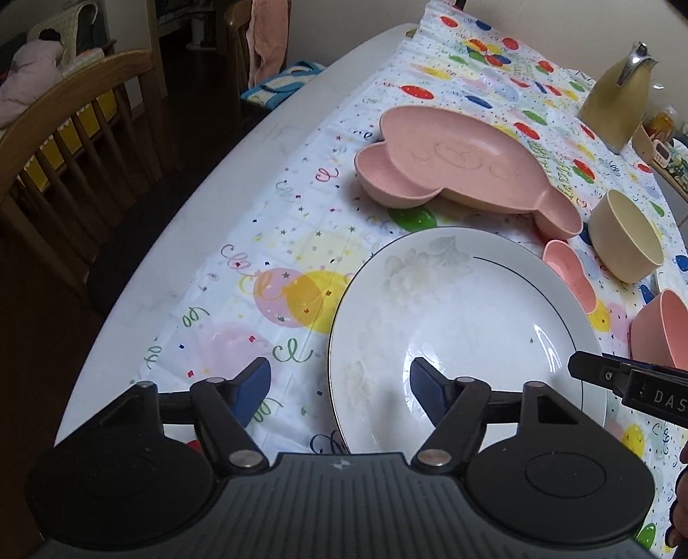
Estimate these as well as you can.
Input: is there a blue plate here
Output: Nope
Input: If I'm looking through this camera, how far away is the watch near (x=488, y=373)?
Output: I can't answer that: there isn't a watch in the photo.
